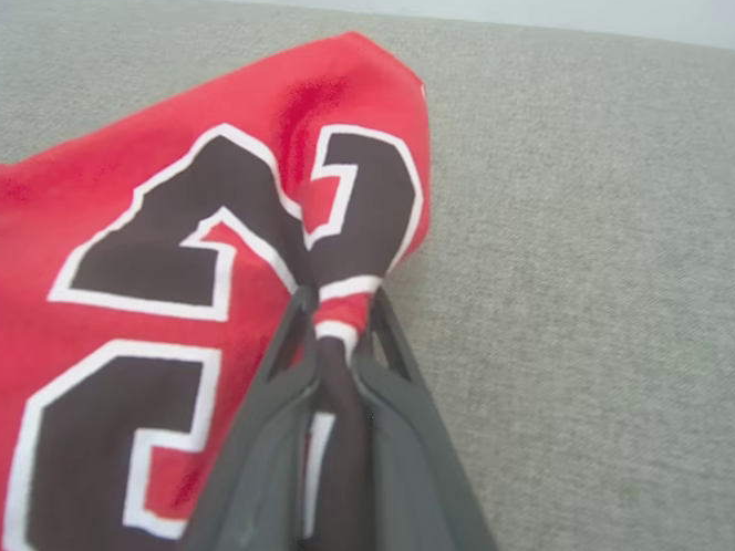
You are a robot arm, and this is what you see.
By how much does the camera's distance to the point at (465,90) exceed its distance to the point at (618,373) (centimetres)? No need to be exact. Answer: 10 centimeters
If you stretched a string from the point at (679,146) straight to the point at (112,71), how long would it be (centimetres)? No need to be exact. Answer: 25 centimeters
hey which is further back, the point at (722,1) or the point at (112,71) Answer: the point at (722,1)
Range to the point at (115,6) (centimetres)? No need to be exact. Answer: 32 centimeters
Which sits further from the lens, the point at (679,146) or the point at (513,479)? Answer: the point at (679,146)
